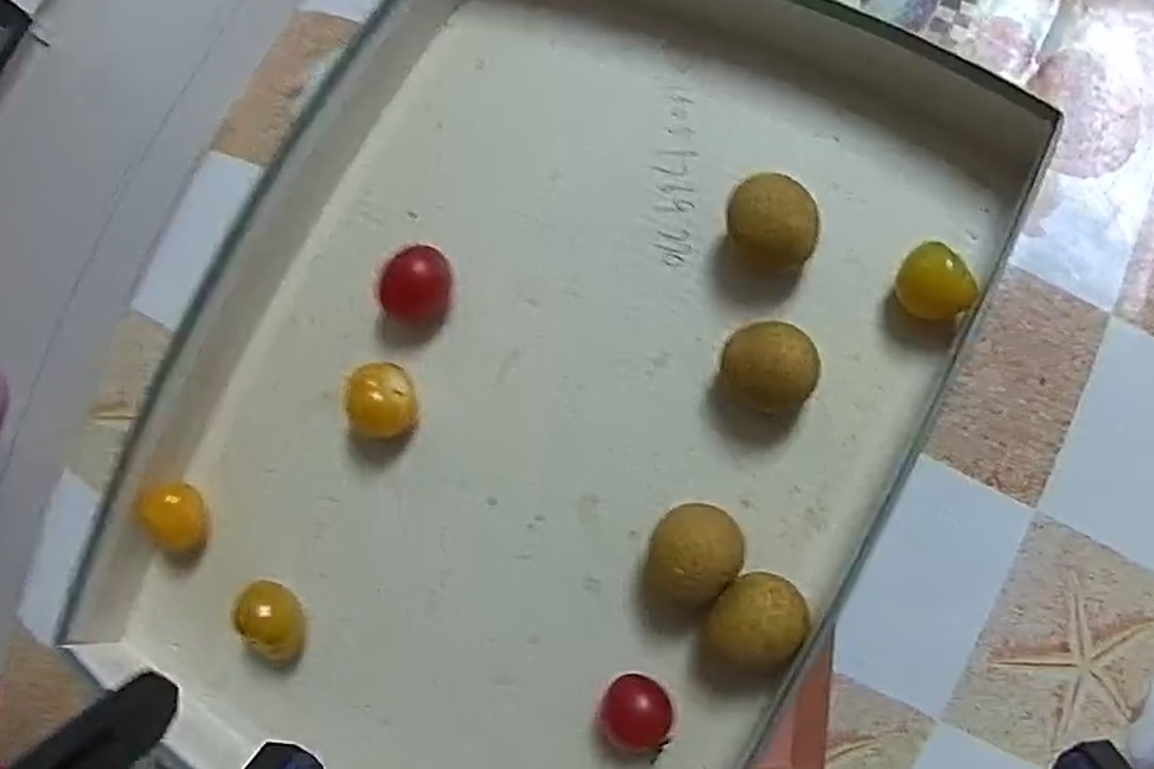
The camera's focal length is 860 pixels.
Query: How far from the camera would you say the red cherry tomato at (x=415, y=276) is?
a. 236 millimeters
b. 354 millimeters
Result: a
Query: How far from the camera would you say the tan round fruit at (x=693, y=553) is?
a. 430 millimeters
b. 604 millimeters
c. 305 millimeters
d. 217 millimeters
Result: d
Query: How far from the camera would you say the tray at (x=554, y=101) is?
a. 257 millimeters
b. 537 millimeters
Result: a
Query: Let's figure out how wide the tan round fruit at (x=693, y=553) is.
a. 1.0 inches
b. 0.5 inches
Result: a
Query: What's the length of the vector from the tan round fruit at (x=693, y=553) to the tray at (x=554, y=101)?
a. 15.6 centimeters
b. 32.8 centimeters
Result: a
